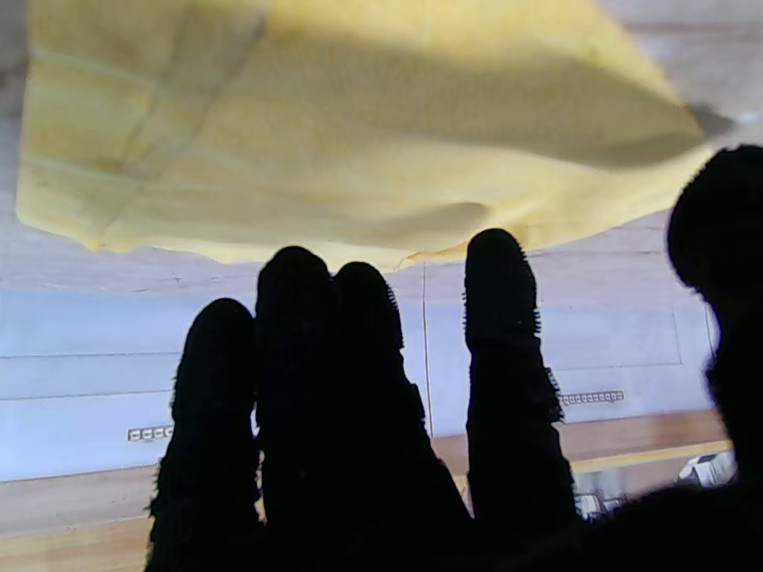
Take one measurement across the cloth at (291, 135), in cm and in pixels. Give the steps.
True span ≈ 14.2 cm
Edge pixels: (21, 135), (706, 135)
Span in the image = 706 − 21 = 685 px
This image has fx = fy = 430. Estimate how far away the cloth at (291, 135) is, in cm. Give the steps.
Depth = focal length × true span ÷ span in the image = 430 × 14.2 ÷ 685 = 8.9 cm
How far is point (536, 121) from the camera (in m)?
0.09
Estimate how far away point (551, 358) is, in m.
0.41
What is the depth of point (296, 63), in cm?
6.8
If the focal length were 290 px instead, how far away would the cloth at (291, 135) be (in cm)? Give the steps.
Depth = focal length × true span ÷ span in the image = 290 × 14.2 ÷ 685 = 6.0 cm
